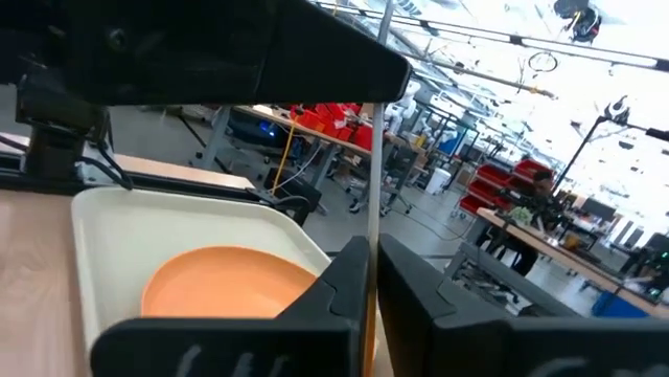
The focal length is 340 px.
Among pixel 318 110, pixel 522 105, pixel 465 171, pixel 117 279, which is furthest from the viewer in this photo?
pixel 465 171

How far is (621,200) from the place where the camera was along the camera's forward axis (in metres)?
3.81

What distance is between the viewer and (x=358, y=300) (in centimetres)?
6.4

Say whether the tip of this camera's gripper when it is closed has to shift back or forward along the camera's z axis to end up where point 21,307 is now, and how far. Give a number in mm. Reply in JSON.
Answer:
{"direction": "forward", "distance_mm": 168}

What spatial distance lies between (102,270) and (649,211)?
4944 millimetres

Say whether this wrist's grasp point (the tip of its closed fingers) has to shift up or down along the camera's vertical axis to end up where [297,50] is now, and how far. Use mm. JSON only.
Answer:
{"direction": "up", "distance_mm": 56}

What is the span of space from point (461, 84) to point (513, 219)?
10.719 feet

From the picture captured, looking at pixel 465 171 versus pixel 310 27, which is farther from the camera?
pixel 465 171

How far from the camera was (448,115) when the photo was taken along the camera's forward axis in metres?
4.98

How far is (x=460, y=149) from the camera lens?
16.345 ft

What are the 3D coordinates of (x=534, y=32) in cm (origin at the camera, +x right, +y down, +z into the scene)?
(233.5, -184.6, 391.1)

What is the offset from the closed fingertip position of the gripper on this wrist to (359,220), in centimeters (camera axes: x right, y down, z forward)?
(22.1, 27.6, 322.8)

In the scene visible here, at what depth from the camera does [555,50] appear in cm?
388.7

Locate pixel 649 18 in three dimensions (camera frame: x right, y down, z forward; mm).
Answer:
(3092, -1694, 3296)

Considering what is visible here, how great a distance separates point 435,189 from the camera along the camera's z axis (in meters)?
5.05

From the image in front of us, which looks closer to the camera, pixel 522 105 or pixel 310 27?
pixel 310 27

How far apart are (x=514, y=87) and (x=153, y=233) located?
5034 mm

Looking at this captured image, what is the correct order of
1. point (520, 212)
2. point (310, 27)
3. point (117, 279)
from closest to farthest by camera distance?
point (310, 27) < point (117, 279) < point (520, 212)

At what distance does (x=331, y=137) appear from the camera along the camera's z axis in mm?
2679

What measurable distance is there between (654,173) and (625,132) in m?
0.52

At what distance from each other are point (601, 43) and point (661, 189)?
1684 mm

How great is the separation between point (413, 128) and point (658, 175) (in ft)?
8.90

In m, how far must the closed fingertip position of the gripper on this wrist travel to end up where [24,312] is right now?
0.32

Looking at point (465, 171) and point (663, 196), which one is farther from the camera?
point (465, 171)

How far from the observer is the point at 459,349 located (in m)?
0.05

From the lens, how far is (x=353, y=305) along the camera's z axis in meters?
0.06

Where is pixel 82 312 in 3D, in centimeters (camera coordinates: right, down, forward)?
(-22.6, 10.9, 29.7)
